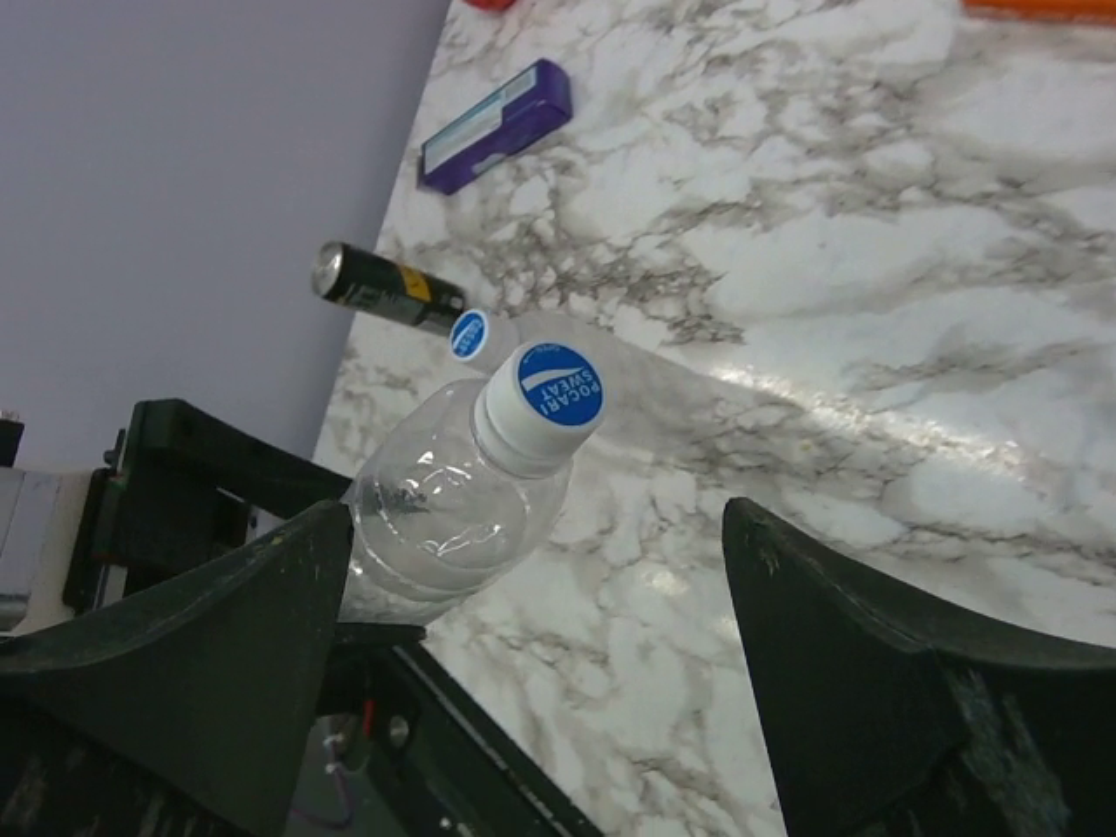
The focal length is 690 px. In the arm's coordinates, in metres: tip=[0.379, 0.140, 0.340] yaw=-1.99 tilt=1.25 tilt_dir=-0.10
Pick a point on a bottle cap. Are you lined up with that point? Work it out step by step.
Bottle cap: pixel (541, 405)
Going straight down, the gripper lands at: (948, 559)
Error right in the image ~ -0.012 m
Error up in the image ~ 0.029 m
Image right, in the arm's axes = (cos(yaw), sin(yaw)) = (cos(-1.99), sin(-1.99)) = (-0.407, -0.913)
Image up, in the arm's axes = (-sin(yaw), cos(yaw)) = (0.913, -0.407)
Move = error right * image right + error up * image up = -0.012 * (-0.407, -0.913) + 0.029 * (0.913, -0.407) = (0.031, -0.001) m
Target = tip + move = (0.379, 0.140) + (0.031, -0.001) = (0.410, 0.139) m
Length of the move = sqrt(0.031**2 + (-0.001)**2) = 0.031 m
Lined up (within 0.02 m)? 0.031 >= 0.02, so no
